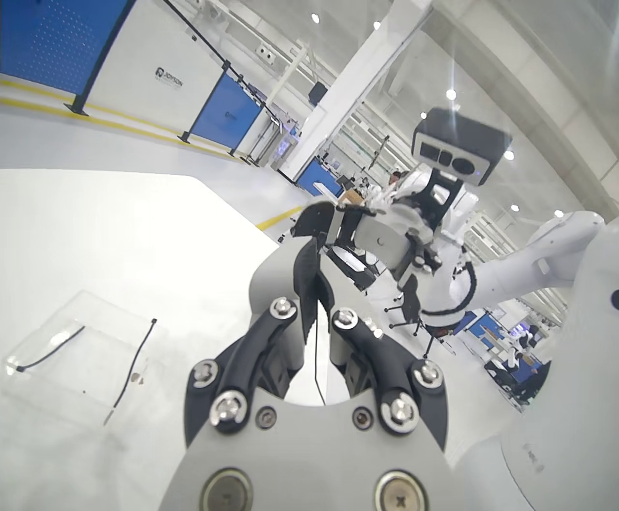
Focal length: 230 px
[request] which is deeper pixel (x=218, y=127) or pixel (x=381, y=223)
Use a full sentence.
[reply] Of the pair pixel (x=218, y=127) and pixel (x=381, y=223), the one farther out is pixel (x=218, y=127).
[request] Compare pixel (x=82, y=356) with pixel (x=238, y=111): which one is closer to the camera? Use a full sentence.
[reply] For pixel (x=82, y=356) versus pixel (x=238, y=111), closer to the camera is pixel (x=82, y=356).
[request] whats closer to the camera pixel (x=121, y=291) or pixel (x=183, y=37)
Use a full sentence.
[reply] Weighing pixel (x=121, y=291) against pixel (x=183, y=37) for camera distance, the nearer is pixel (x=121, y=291).
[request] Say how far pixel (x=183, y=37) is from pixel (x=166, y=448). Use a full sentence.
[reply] Pixel (x=183, y=37) and pixel (x=166, y=448) sit about 3.062 m from each other.
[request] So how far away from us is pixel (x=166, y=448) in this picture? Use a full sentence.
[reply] The camera is separated from pixel (x=166, y=448) by 0.199 m.
